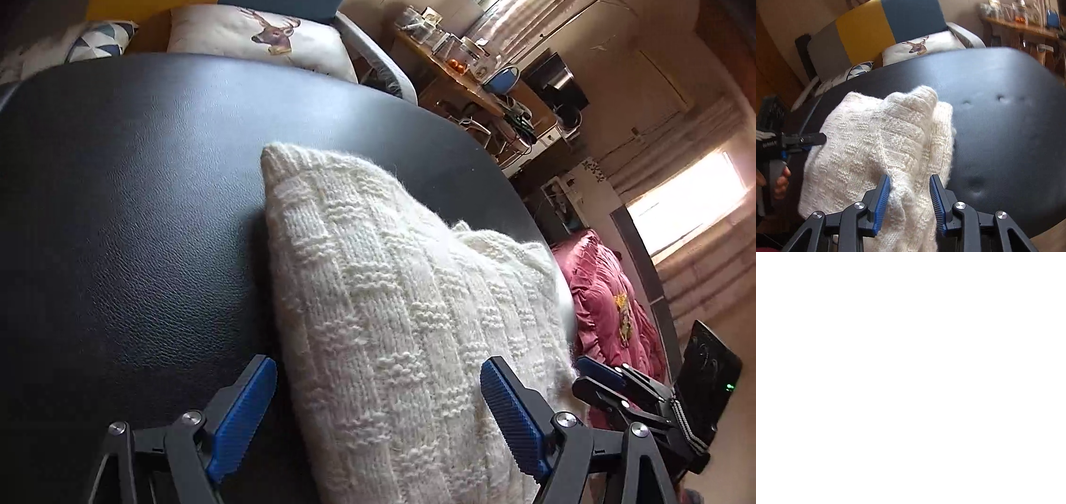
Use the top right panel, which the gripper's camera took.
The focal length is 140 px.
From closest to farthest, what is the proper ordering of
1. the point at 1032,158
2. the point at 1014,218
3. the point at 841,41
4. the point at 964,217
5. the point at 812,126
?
the point at 964,217, the point at 1014,218, the point at 1032,158, the point at 812,126, the point at 841,41

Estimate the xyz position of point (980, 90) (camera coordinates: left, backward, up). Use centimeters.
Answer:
(-18.6, -34.9, 9.7)

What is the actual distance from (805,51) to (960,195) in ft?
5.401

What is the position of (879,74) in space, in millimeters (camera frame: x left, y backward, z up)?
(135, -590, 225)

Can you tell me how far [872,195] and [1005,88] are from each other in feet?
1.334

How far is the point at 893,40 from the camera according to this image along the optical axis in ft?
3.109

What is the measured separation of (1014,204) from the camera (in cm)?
16.2

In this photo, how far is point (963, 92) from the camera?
36.2 centimetres

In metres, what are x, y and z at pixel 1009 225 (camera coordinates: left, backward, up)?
(-0.054, -0.049, -0.051)

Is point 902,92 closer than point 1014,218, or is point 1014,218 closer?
point 1014,218

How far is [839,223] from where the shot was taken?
0.198ft

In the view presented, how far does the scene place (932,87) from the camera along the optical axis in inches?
16.41

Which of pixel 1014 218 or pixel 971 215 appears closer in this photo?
pixel 971 215

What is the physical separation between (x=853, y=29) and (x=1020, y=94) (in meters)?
1.159

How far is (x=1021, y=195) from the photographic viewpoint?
0.544 ft

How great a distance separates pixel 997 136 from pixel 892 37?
1017 millimetres

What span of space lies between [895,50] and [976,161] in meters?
0.918

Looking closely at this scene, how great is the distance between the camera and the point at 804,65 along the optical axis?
127.3 centimetres

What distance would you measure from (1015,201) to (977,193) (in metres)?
0.073

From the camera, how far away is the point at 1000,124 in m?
0.267

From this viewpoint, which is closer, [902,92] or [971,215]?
[971,215]

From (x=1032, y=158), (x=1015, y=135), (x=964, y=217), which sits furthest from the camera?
(x=1015, y=135)

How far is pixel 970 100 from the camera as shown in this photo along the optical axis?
0.336 metres
